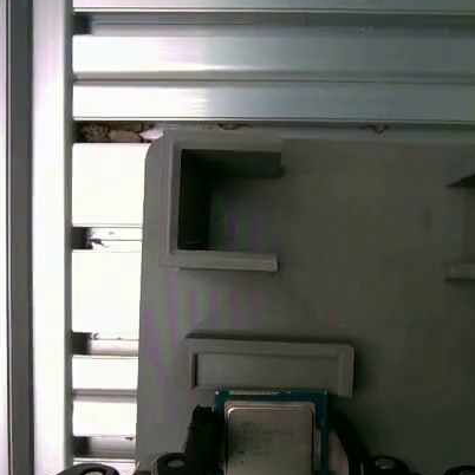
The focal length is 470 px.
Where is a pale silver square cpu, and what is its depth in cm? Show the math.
Position in the image: (269, 434)
Opposite edges: (226, 448), (313, 450)
Size in pixels = √((313 − 226)² + (450 − 448)²) = 87 px
Real size ≈ 2.9 cm
Distance from the camera = focal length × real size / size in pixels = 470 × 2.9 / 87 = 15.7 cm
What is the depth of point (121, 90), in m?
0.17
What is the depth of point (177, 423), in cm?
16.9
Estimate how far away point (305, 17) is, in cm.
17.2
